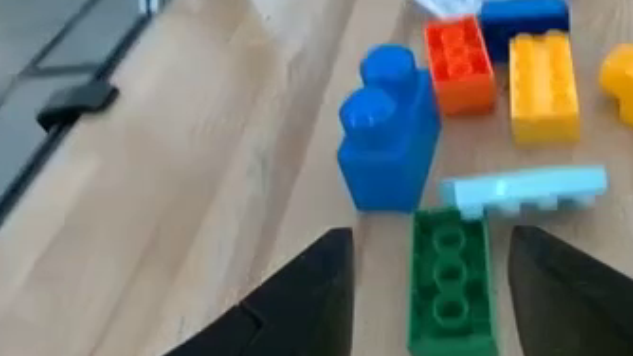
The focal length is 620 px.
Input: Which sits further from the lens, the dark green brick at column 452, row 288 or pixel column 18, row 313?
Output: Pixel column 18, row 313 is the farther one.
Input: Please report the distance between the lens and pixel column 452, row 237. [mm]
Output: Depth: 250 mm.
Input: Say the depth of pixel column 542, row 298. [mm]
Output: I'd estimate 86 mm.
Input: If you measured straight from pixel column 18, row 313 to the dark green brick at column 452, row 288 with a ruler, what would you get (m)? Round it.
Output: Estimated: 0.22 m.
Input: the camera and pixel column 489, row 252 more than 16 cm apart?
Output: Yes.
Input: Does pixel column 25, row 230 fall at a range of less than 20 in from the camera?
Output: Yes.
